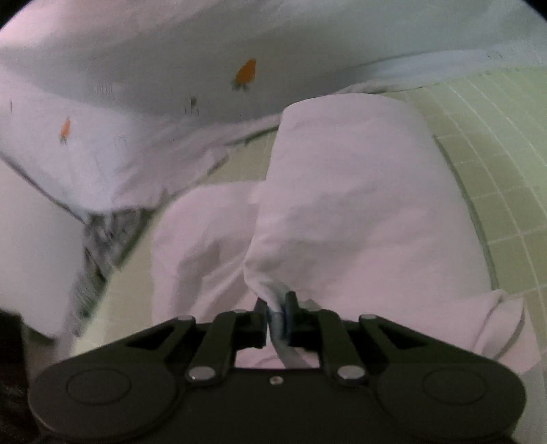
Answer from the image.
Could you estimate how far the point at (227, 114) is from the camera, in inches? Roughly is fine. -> around 14 inches
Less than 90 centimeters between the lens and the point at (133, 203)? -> yes
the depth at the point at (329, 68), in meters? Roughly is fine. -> around 0.26 meters
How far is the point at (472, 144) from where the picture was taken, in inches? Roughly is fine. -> around 7 inches
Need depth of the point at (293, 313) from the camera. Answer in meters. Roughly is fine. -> around 0.10 meters
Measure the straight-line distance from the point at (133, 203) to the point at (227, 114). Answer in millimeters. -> around 220 millimeters
